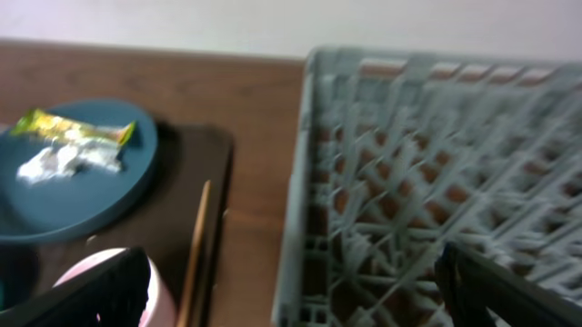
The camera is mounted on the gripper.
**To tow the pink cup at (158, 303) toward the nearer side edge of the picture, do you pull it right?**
No.

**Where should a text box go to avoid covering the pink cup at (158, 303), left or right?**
Right.

